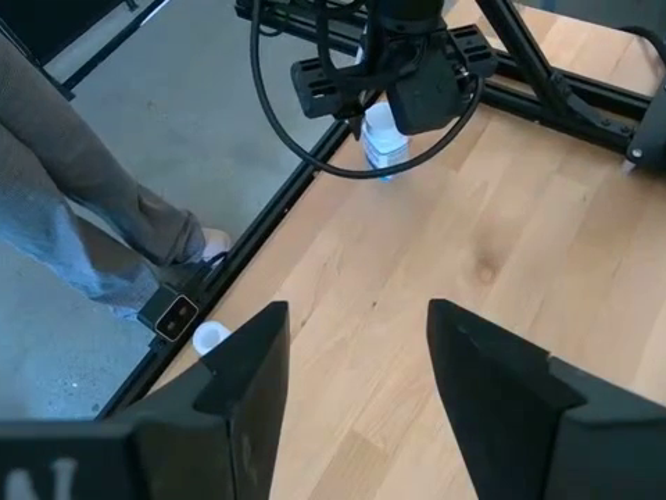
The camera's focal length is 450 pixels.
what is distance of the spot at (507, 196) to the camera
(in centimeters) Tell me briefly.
Relative to the camera, the spot at (507, 196) sits at a depth of 50.4 cm.
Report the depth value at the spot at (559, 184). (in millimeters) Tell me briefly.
From the lens, the spot at (559, 184) is about 503 mm away.
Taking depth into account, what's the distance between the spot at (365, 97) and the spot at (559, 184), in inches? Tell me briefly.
Measured point to point, the spot at (365, 97) and the spot at (559, 184) are 9.9 in apart.
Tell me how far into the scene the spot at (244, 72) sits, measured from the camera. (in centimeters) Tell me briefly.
The distance from the camera to the spot at (244, 72) is 183.0 cm.
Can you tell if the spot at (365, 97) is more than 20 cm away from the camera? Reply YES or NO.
YES.
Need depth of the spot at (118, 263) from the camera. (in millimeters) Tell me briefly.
From the viewpoint of this photo, the spot at (118, 263) is 1096 mm away.
